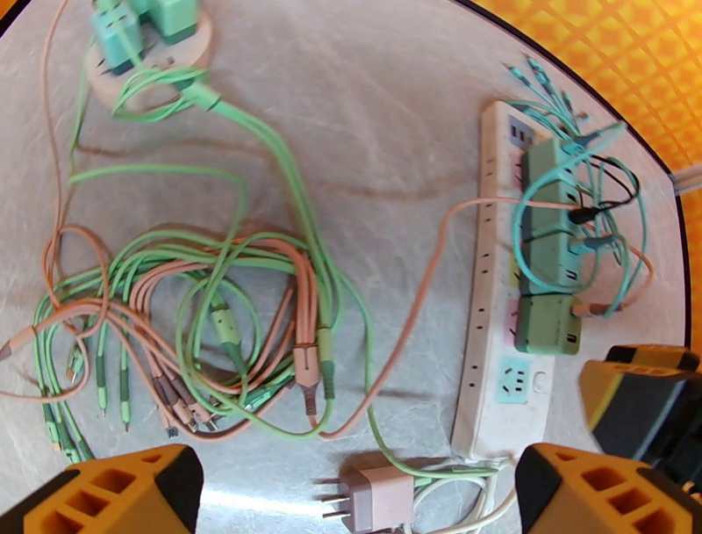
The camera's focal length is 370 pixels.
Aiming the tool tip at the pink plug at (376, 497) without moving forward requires 0.5 inches right and 5.1 inches down.
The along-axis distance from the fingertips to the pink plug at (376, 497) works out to 2.4 inches.
